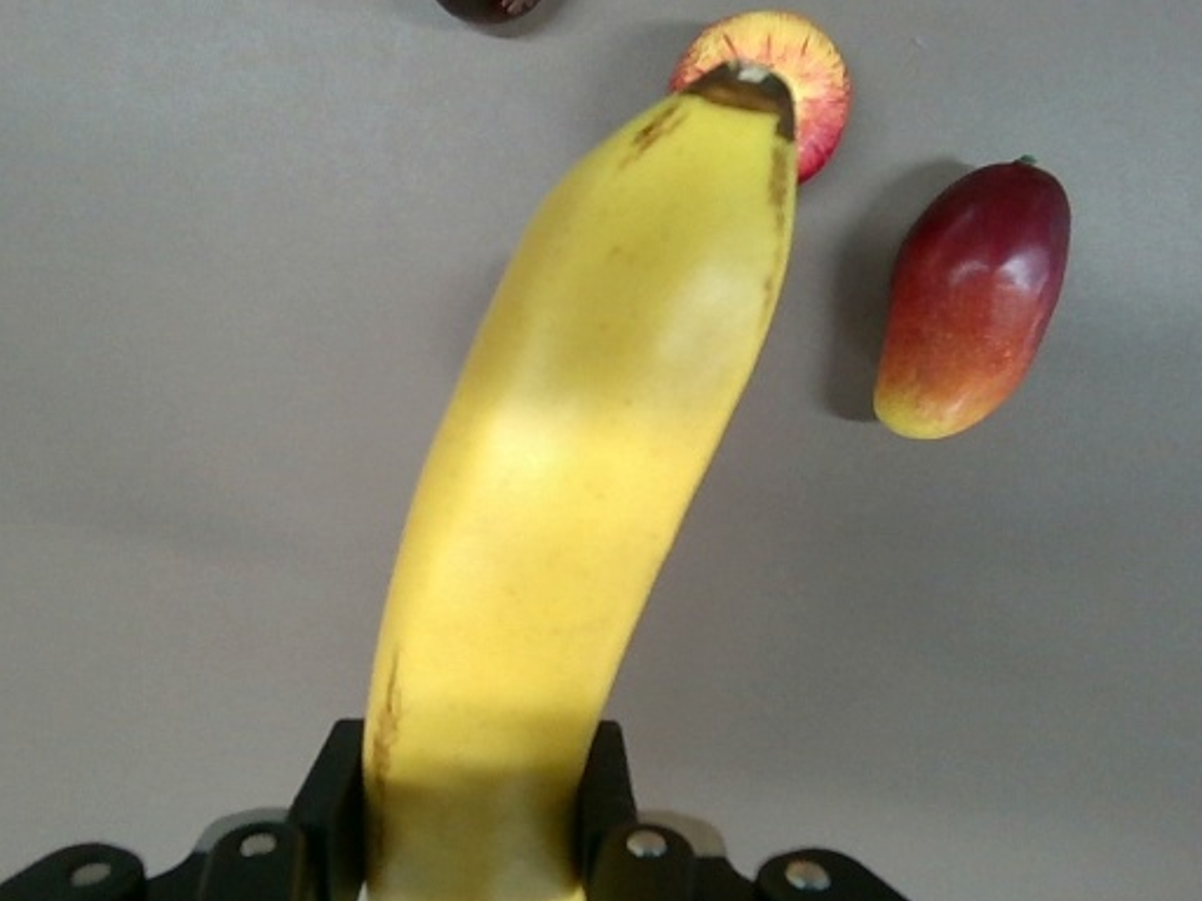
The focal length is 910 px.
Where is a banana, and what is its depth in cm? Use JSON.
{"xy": [620, 341], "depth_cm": 11.4}
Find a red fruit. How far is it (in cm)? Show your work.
Position in the image: (980, 271)
Opposite edges: (952, 432), (996, 165)
Size in the image = sqrt((996 - 952)**2 + (432 - 165)**2) = 271 px
Actual size ~ 11.2 cm
Distance = focal length * actual size / size in the image = 910 * 11.2 / 271 = 37.6 cm
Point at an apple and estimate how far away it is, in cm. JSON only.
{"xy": [787, 43], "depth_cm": 33.8}
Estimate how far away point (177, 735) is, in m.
0.522
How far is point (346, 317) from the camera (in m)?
0.443
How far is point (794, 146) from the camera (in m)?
0.118
